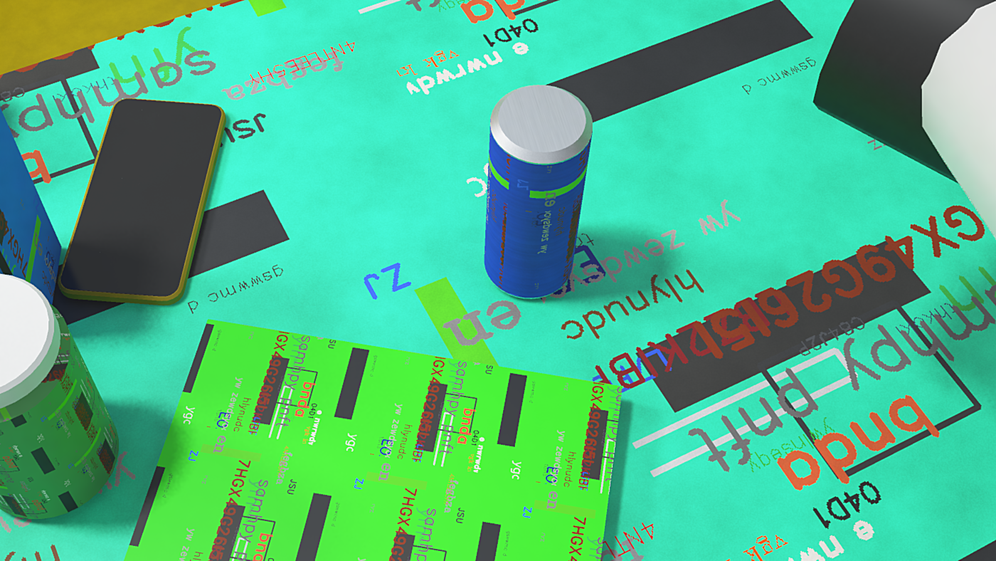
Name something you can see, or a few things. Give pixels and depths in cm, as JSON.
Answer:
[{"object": "phone", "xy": [144, 203], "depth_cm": 76.4}]

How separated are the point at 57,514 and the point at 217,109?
0.28m

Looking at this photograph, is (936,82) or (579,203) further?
(579,203)

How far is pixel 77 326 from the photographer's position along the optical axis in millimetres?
724

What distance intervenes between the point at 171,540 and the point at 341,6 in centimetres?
40.2

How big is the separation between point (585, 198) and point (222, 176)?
0.23 metres

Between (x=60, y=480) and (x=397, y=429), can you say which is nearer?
(x=60, y=480)

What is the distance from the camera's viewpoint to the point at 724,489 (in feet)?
2.24

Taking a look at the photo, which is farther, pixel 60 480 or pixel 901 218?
pixel 901 218

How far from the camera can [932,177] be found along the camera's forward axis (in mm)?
807

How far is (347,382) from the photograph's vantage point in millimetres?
691

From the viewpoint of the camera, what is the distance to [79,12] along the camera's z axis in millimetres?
2005

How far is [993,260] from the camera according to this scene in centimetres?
77.3

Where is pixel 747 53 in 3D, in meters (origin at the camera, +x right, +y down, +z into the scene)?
(0.170, -0.155, 0.861)

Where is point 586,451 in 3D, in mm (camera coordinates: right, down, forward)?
(47, 91, 672)

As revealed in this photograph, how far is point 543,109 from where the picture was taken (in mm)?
650

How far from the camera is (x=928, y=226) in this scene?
30.91 inches

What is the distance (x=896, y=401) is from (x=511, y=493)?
0.23 m
